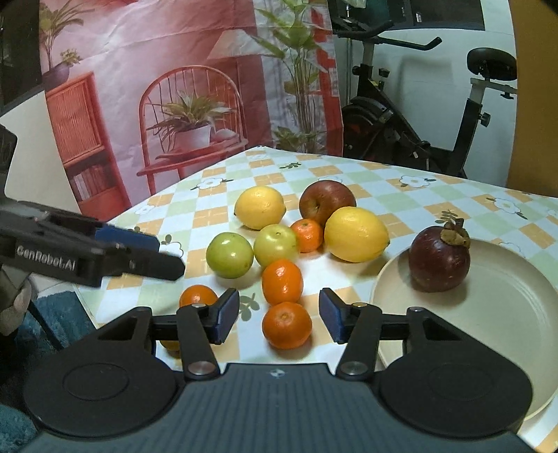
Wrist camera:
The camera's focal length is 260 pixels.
Question: Someone behind the camera is looking at the red apple located at 324,197. Which way should they turn their head to see the green fruit located at 229,255, left or right?
Answer: Left

Question: From the camera's view, the space between the green fruit located at 229,255 and the yellow-green fruit located at 355,235 lies on which side of the green fruit located at 229,255, left or right?
Answer: Right

Question: Sorting detections by x ascending, would the beige plate located at 491,312 come before or after an object sitting exactly at the image centre?
Answer: After

Question: To get the beige plate located at 491,312 centred in the shot as soon as possible, should the camera turn right or left?
Answer: Right

